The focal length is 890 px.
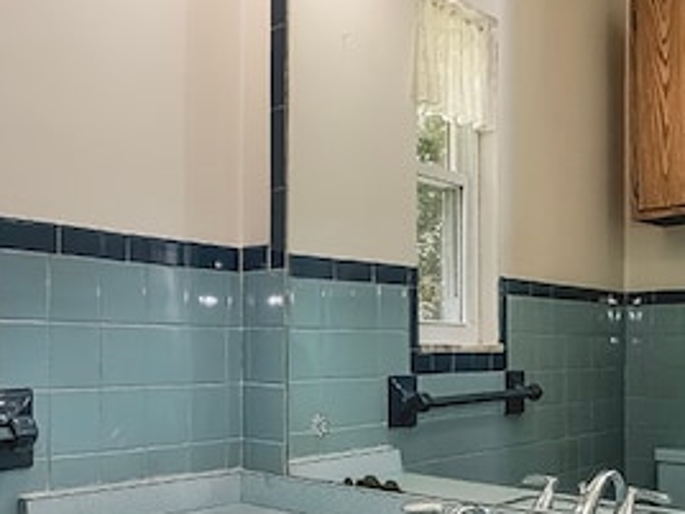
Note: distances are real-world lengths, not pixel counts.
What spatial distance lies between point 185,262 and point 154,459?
16.8 inches

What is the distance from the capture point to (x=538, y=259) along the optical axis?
177cm

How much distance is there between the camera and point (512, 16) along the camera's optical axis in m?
1.90

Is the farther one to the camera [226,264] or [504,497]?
[226,264]

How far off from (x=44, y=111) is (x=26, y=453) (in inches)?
25.2

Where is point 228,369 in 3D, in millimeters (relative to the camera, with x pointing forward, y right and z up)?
(1988, -260, -258)

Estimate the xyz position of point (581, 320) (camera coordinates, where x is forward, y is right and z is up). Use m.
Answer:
(1.69, 0.45, -0.13)

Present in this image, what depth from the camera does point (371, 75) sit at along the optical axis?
2.05 meters

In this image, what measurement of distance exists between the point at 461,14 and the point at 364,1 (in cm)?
24

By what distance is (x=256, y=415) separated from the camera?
197 centimetres

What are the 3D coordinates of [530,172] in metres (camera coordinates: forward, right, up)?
(1.80, 0.36, 0.16)

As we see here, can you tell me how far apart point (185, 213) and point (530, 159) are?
724 mm

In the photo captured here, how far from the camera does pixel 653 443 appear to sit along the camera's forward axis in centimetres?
155

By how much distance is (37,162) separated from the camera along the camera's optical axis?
1.67 m

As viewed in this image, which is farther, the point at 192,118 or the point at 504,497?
the point at 192,118

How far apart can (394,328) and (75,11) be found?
0.90 meters

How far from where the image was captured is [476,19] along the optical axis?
1.94 m

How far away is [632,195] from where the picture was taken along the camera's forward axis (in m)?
1.66

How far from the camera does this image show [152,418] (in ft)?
5.92

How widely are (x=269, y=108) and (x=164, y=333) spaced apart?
22.1 inches
